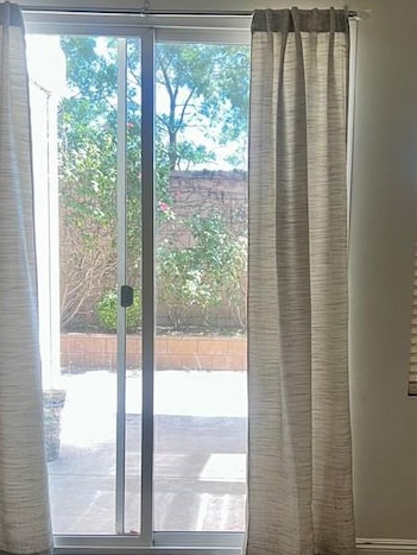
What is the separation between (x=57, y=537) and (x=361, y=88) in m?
2.36

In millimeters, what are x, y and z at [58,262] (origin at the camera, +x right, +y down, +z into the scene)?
(-645, -60, 3030)

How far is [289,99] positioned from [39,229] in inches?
47.0

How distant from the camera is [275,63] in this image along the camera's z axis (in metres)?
2.77

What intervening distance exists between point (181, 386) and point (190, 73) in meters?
1.34

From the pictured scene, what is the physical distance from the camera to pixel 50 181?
304cm

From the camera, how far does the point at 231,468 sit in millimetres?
3003

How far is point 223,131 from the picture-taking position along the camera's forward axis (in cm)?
296

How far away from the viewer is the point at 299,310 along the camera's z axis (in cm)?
273

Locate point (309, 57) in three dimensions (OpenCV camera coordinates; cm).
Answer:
(41, -87, 276)

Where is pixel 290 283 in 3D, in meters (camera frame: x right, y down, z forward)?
(0.33, 0.03, 2.74)

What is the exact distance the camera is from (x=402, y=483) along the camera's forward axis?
2889 mm

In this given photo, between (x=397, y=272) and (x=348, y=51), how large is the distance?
0.92 m

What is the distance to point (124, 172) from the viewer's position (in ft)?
9.85

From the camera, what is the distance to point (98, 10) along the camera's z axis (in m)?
2.95

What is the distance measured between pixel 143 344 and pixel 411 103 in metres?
1.53

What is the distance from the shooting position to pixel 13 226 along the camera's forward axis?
2845mm

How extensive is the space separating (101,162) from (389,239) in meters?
1.27
